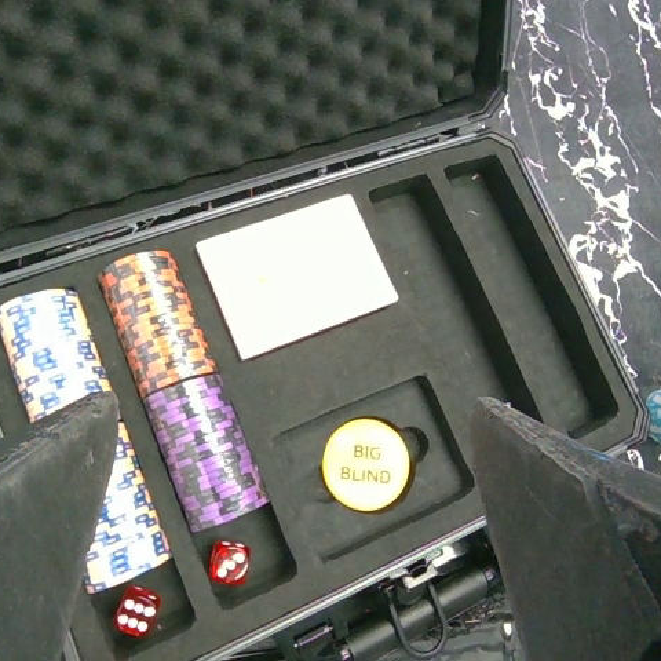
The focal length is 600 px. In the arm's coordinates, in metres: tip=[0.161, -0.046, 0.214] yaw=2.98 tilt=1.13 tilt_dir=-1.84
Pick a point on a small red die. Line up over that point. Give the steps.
Small red die: pixel (134, 620)
Where the gripper would land: (234, 441)
Offset right in the picture ≈ -0.043 m
Offset up in the picture ≈ -0.081 m
Picture right, in the arm's axes = (cos(yaw), sin(yaw)) = (cos(2.98), sin(2.98)) = (-0.987, 0.161)
Picture up, in the arm's axes = (-sin(yaw), cos(yaw)) = (-0.161, -0.987)
Move = offset right × picture right + offset up × picture up = -0.043 × (-0.987, 0.161) + (-0.081) × (-0.161, -0.987) = (0.055, 0.073) m
Goal = tip + move = (0.161, -0.046) + (0.055, 0.073) = (0.216, 0.027) m
Distance to move = √(0.055² + 0.073²) = 0.091 m
Lined up to begin with (within 0.02 m)? 0.091 ≥ 0.02, so no
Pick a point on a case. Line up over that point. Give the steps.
Case: pixel (86, 131)
Where the gripper would land: (234, 441)
Offset right in the picture ≈ -0.078 m
Offset up in the picture ≈ 0.149 m
Picture right, in the arm's axes = (cos(yaw), sin(yaw)) = (cos(2.98), sin(2.98)) = (-0.987, 0.161)
Picture up, in the arm's axes = (-sin(yaw), cos(yaw)) = (-0.161, -0.987)
Move = offset right × picture right + offset up × picture up = -0.078 × (-0.987, 0.161) + 0.149 × (-0.161, -0.987) = (0.053, -0.160) m
Goal = tip + move = (0.161, -0.046) + (0.053, -0.160) = (0.214, -0.206) m
Distance to move = √(0.053² + (-0.160)²) = 0.169 m
Lined up to begin with (within 0.02 m)? 0.169 ≥ 0.02, so no
